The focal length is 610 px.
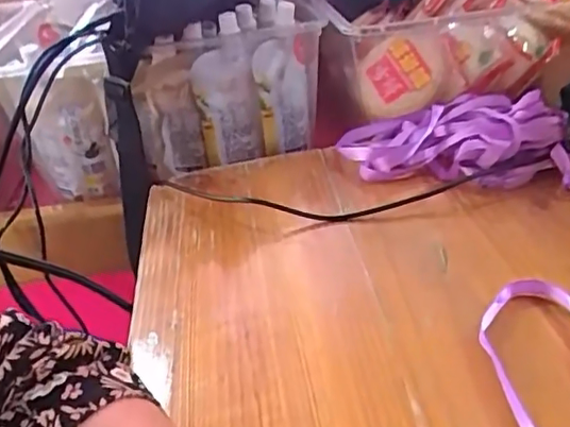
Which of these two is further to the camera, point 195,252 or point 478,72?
point 478,72

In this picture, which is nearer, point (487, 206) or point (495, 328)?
point (495, 328)

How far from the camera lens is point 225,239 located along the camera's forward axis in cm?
43.1

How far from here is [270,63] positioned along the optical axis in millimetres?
570

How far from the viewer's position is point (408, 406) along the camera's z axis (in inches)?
10.87

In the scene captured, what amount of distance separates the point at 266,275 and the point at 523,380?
163mm

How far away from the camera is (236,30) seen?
1.744 feet

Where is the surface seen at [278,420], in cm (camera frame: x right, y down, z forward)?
(-0.3, 9.6, 28.1)

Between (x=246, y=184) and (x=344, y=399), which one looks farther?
(x=246, y=184)

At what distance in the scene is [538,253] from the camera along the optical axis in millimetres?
370

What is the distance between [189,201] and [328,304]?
17.0cm

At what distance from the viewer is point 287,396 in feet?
0.96

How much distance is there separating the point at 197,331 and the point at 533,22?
0.44 metres

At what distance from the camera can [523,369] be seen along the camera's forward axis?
291mm

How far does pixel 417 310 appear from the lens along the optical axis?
33.6 centimetres

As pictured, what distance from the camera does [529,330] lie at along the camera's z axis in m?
0.31

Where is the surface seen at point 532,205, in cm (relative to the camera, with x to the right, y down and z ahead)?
(17.2, -0.6, 41.6)

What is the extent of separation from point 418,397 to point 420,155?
0.24m

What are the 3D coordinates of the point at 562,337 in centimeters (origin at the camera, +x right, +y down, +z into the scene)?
(13.9, 6.2, 29.8)

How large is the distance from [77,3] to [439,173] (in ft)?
1.63

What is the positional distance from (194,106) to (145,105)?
0.04m

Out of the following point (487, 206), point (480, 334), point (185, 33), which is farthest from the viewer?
point (185, 33)

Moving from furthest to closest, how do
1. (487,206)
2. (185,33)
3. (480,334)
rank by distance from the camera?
(185,33) > (487,206) > (480,334)
